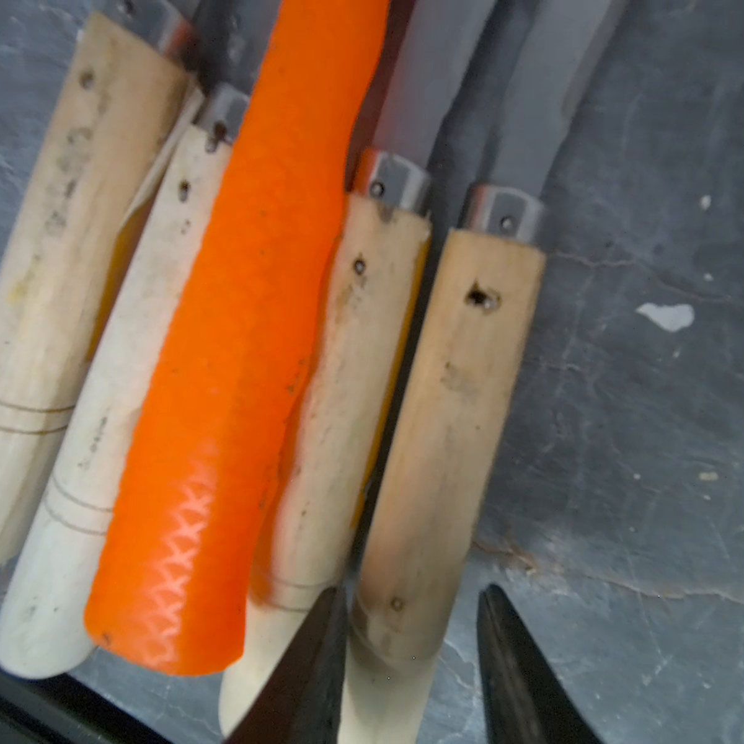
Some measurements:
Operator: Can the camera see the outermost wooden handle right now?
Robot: yes
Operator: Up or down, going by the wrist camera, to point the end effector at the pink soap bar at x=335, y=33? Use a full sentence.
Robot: I'd need a view that shows the pink soap bar, and this one doesn't.
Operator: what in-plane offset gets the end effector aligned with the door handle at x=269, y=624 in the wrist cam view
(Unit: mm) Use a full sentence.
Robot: The camera can't see the door handle from here.
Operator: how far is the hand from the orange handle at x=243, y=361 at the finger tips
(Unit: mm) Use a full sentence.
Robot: The gap between the jaw tips and the orange handle at x=243, y=361 is about 64 millimeters.
